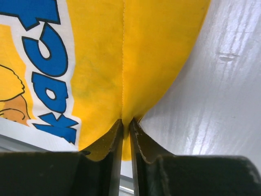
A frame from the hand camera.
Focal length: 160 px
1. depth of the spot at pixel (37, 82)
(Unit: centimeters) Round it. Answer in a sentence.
The distance between the lens and the spot at pixel (37, 82) is 16 cm.
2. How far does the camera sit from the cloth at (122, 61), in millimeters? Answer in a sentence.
Seen from the camera, the cloth at (122, 61) lies at a depth of 114 mm.
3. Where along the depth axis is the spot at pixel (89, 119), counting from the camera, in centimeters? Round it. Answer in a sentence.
The spot at pixel (89, 119) sits 16 cm from the camera.
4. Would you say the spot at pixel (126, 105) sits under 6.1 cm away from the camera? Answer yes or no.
No
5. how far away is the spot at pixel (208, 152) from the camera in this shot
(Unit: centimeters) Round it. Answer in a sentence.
From where the picture was taken, the spot at pixel (208, 152) is about 14 cm away.
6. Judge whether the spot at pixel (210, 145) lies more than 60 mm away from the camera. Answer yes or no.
Yes
